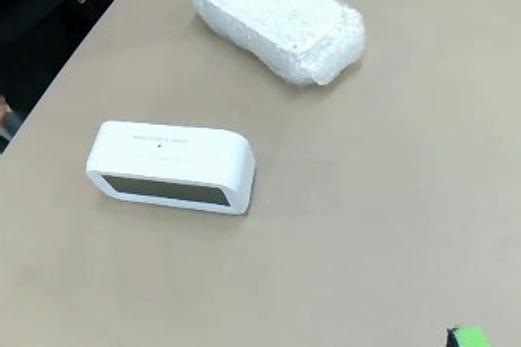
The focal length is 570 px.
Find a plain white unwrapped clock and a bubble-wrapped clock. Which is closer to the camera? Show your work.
Plain white unwrapped clock: pixel (169, 166), depth ≈ 45.0 cm
Bubble-wrapped clock: pixel (281, 19), depth ≈ 50.6 cm
Depths: 45.0 < 50.6
Answer: plain white unwrapped clock
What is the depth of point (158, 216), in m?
0.51
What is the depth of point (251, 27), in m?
0.51
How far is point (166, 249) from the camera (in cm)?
50.1
